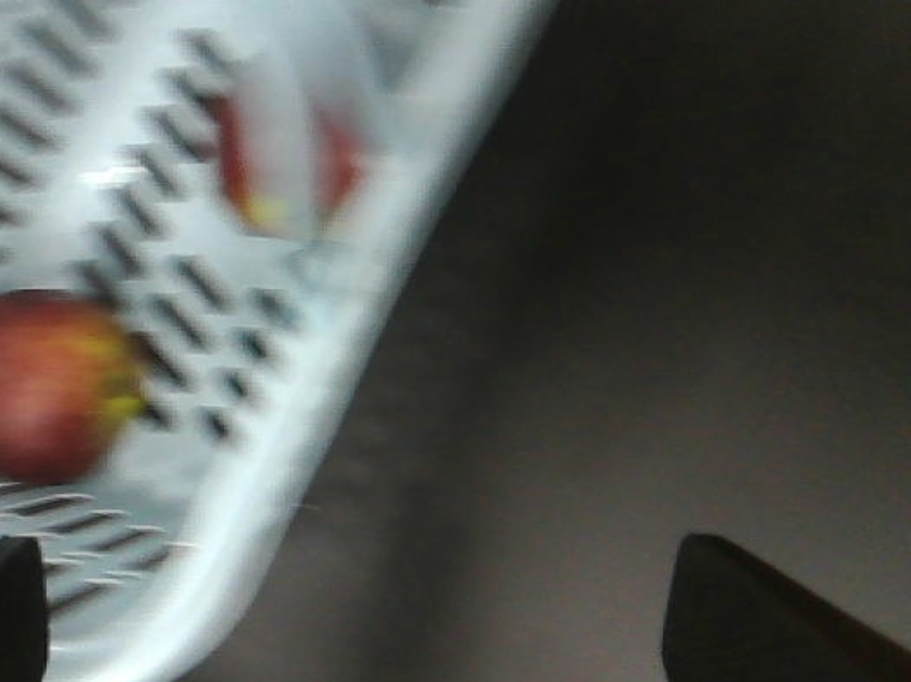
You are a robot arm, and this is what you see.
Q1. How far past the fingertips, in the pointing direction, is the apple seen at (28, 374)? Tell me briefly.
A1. Close to 0.180 m.

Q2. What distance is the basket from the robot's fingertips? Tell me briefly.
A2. 0.245 m from the fingertips.

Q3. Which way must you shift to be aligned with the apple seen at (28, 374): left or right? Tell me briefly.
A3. Left, I think.

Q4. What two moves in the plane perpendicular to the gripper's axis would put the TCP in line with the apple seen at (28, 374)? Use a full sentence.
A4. It's 0.113 m to the left and 0.032 m down in the gripper's frame.

